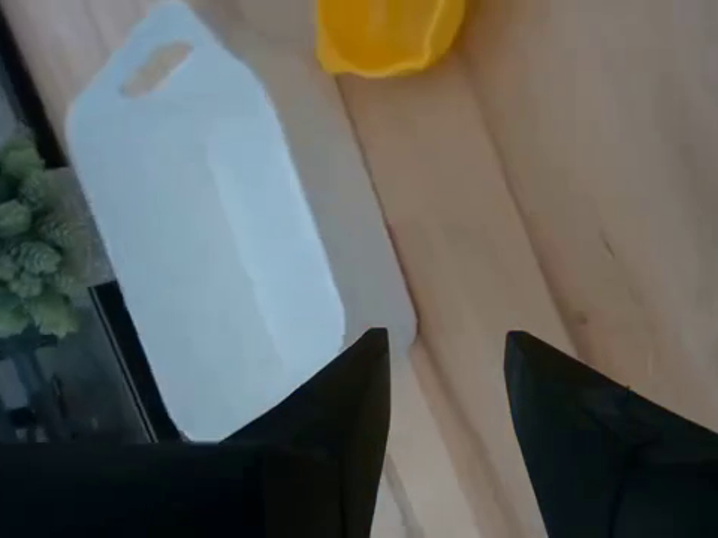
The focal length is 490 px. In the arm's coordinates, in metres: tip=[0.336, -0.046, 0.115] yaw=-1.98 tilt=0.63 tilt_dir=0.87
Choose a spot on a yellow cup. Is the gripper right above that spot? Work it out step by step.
Yellow cup: at (385, 38)
Going straight down, the gripper lands at: (595, 278)
Error right in the picture ~ -0.089 m
Error up in the picture ~ 0.103 m
Picture right, in the arm's axes = (cos(yaw), sin(yaw)) = (cos(-1.98), sin(-1.98)) = (-0.398, -0.917)
Picture up, in the arm's axes = (-sin(yaw), cos(yaw)) = (0.917, -0.398)
Move = error right * picture right + error up * picture up = -0.089 * (-0.398, -0.917) + 0.103 * (0.917, -0.398) = (0.130, 0.041) m
New position = tip + move = (0.336, -0.046) + (0.130, 0.041) = (0.466, -0.005) m
Length of the move = sqrt(0.130**2 + 0.041**2) = 0.136 m
Lined up (within 0.02 m)? 0.136 >= 0.02, so no
